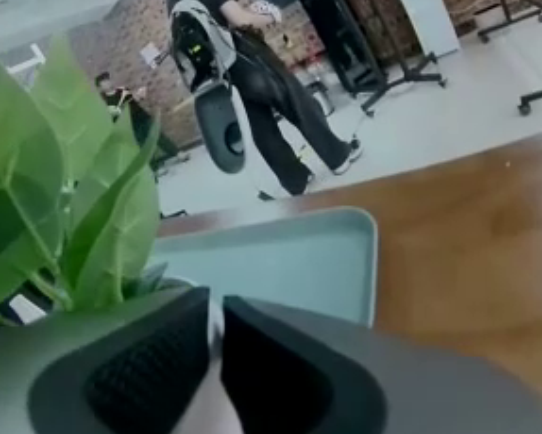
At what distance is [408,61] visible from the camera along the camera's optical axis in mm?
2340

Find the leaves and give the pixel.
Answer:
(17, 170)

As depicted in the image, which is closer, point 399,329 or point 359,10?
point 399,329

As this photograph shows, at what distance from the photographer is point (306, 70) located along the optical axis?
7.995ft

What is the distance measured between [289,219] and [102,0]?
441.8cm

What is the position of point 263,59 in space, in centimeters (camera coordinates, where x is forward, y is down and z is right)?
(123.8, -75.2, -1.6)

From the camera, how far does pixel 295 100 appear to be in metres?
1.32

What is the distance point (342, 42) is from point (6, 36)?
348.9 cm

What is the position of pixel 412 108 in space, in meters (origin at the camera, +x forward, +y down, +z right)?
(1.736, -0.661, 0.954)

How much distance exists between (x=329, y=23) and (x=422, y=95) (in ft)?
3.23

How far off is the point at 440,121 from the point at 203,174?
7.201 feet

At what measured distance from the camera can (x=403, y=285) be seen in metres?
0.19

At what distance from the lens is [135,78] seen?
142.16 inches

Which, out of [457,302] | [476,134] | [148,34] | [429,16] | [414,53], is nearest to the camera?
[457,302]

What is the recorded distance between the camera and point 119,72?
142.75 inches

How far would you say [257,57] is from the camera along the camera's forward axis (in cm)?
123.0

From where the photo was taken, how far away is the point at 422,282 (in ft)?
0.59

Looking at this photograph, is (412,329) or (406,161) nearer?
(412,329)
